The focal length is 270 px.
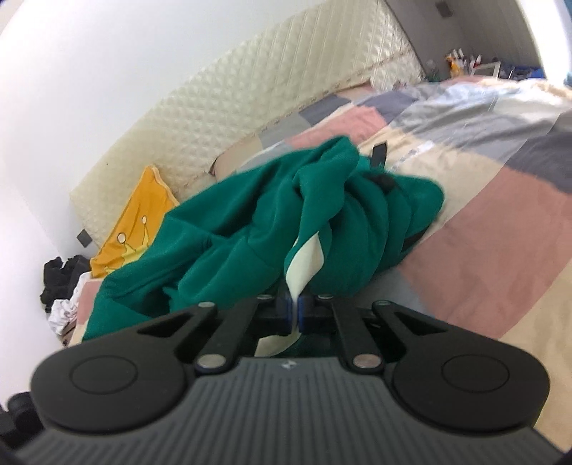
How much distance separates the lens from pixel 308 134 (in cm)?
70.8

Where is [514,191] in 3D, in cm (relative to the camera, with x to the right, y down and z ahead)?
(29.2, -4.1, 25.6)

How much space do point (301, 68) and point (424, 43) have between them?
1.959ft

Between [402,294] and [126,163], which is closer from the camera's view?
[402,294]

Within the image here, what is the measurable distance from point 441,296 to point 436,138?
1.261 feet

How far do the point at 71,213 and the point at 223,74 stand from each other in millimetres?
1161

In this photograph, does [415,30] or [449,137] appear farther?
[415,30]

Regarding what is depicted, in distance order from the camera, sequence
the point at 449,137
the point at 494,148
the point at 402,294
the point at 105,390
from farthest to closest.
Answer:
the point at 449,137 → the point at 494,148 → the point at 402,294 → the point at 105,390

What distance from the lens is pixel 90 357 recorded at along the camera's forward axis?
1.82 inches

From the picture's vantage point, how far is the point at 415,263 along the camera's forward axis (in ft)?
0.928

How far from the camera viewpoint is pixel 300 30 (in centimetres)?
85.1

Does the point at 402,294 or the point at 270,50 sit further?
the point at 270,50

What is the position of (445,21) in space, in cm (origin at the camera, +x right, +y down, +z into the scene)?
(73.7, -96.5, 83.9)

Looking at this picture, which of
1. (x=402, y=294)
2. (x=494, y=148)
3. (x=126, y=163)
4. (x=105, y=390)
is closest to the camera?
(x=105, y=390)

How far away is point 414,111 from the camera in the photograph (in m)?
0.601

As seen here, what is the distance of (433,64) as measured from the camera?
0.919m

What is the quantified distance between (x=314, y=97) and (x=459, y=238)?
85.4cm

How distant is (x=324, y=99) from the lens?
923 millimetres

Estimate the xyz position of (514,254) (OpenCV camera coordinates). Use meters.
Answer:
(0.228, 0.033, 0.200)

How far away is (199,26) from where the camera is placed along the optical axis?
0.869 meters

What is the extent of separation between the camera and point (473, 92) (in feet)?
1.708

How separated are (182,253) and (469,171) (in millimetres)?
440

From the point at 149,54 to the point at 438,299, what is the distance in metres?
1.319
